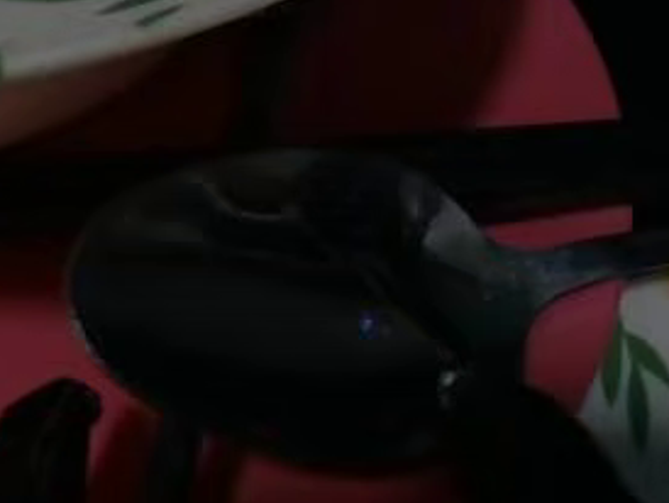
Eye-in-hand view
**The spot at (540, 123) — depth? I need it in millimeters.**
It's 166 millimeters away.

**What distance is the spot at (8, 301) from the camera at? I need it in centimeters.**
13.7 centimeters, roughly.

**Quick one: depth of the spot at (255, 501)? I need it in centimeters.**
The spot at (255, 501) sits about 11.7 centimeters away.

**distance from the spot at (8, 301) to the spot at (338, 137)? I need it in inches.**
Roughly 2.3 inches.

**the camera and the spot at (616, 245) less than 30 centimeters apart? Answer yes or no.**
yes

